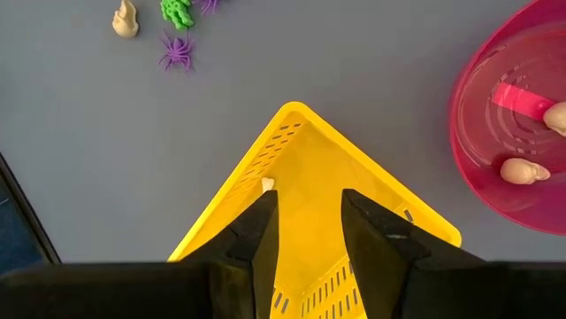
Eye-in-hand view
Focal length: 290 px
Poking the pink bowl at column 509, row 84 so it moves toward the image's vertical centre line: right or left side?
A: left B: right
B
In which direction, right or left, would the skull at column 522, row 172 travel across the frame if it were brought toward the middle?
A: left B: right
A
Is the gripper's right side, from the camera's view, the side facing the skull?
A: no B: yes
B
